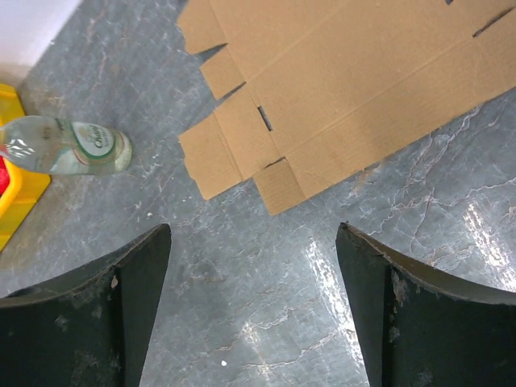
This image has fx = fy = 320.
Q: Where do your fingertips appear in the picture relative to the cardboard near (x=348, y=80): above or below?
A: Below
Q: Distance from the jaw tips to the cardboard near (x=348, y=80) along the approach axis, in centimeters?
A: Roughly 17.3cm
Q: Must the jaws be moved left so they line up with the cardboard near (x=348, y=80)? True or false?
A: False
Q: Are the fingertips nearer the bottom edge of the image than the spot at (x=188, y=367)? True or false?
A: False
